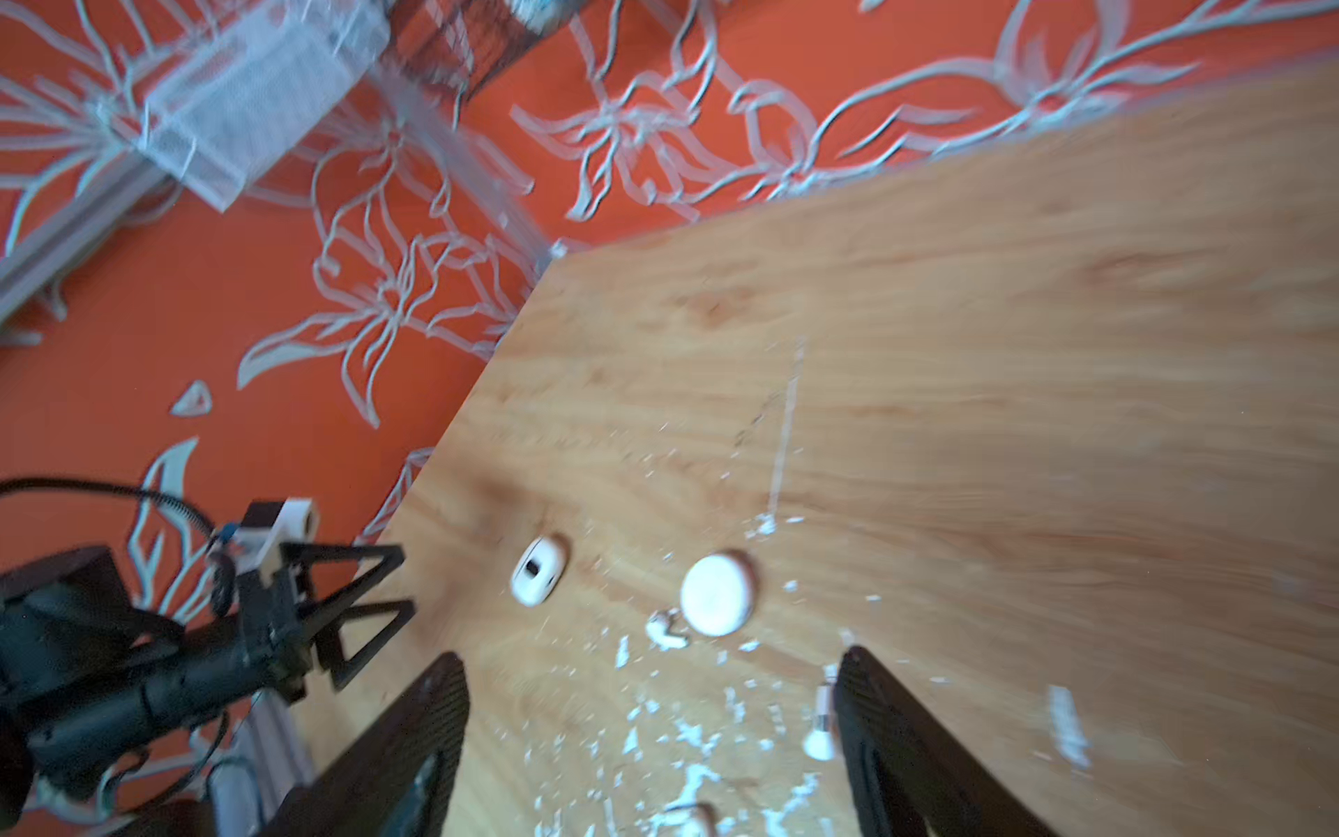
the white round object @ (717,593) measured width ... 0.050 meters
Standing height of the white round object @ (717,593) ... 0.021 meters
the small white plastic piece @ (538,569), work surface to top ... 0.020 meters
